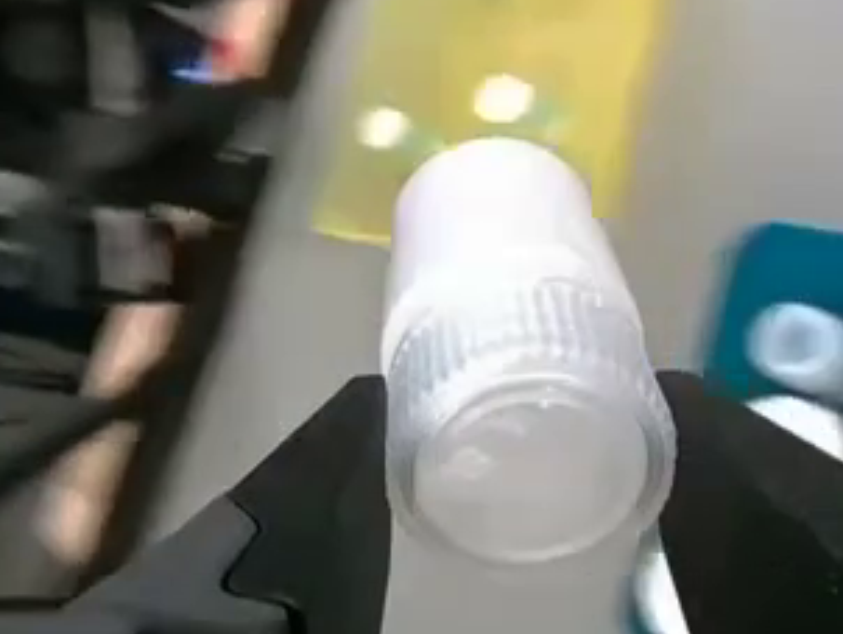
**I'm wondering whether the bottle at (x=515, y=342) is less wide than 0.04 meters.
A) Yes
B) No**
A) Yes

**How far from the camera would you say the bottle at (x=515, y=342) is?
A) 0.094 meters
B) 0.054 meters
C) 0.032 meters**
A) 0.094 meters

